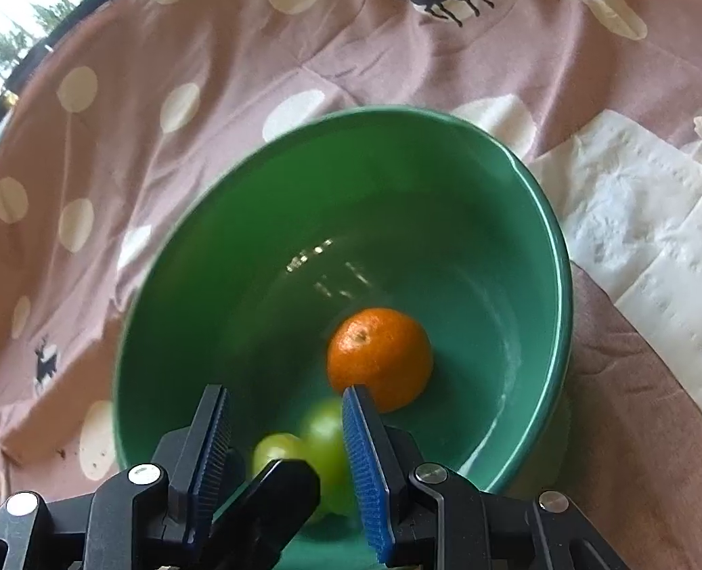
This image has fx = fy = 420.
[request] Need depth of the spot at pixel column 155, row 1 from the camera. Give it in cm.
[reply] The spot at pixel column 155, row 1 sits about 41.8 centimetres away.
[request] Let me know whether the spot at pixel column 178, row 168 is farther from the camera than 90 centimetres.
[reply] no
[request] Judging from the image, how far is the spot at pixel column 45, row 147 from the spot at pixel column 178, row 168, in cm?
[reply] Roughly 25.6 centimetres.
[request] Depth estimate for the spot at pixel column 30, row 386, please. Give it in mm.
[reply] 390 millimetres, roughly.
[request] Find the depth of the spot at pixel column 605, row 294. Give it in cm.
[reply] It's about 17.2 centimetres away.
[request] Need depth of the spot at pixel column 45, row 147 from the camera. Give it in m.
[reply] Close to 0.452 metres.
